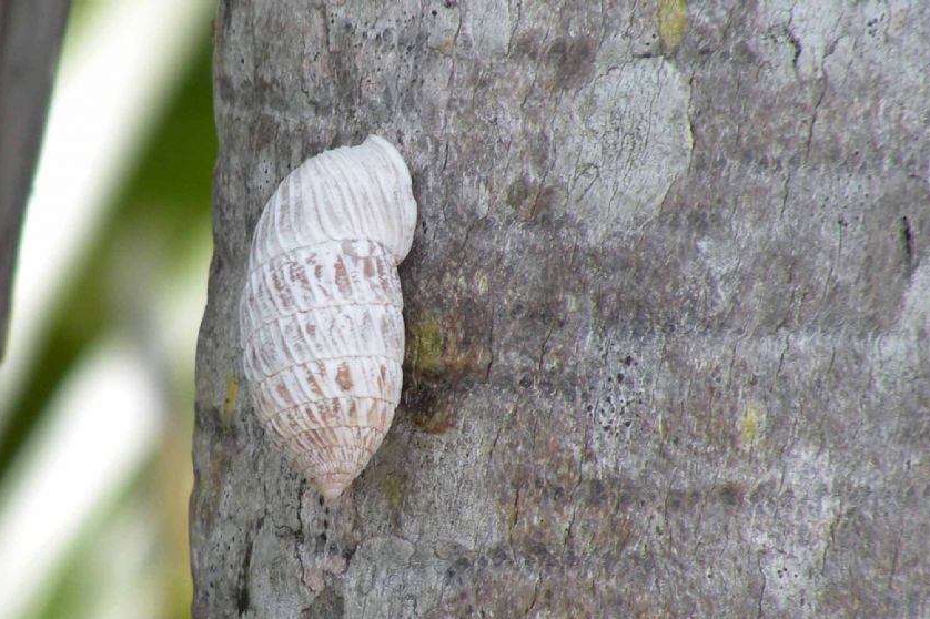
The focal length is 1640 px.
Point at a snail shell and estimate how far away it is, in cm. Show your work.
Position in the image: (329, 307)
Edge pixels: (314, 485), (345, 150)
Apparent span = √((345 − 314)² + (485 − 150)²) = 336 px
Real span ≈ 2.5 cm
Depth = focal length × real span ÷ apparent span = 1640 × 2.5 ÷ 336 = 12.2 cm
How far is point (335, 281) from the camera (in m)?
0.122
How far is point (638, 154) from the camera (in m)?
0.121
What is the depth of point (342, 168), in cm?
12.4
